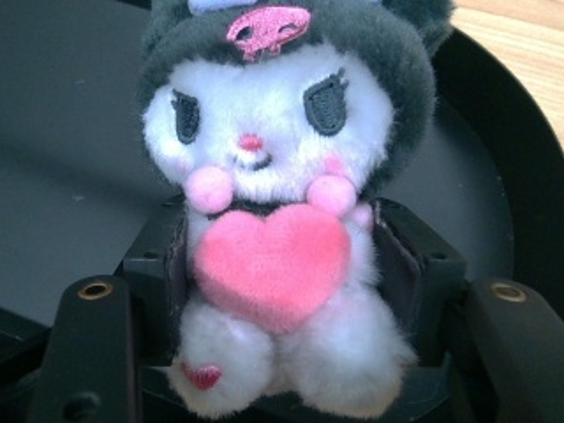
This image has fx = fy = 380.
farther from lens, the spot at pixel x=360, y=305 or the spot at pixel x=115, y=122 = the spot at pixel x=115, y=122
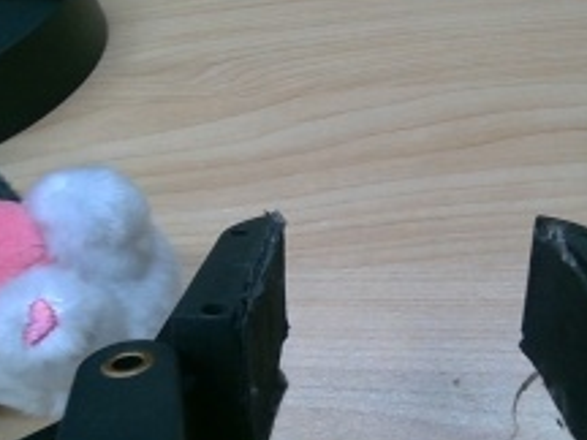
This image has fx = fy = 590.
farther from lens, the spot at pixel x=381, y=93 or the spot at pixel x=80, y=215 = the spot at pixel x=381, y=93
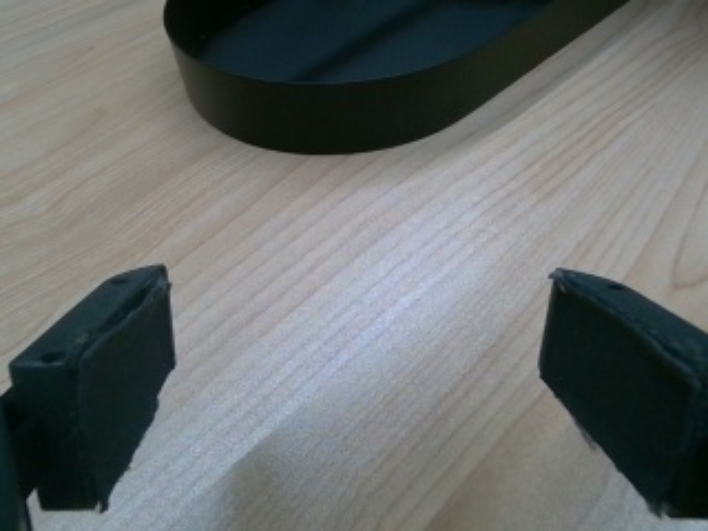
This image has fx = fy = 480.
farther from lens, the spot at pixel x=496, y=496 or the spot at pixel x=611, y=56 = the spot at pixel x=611, y=56
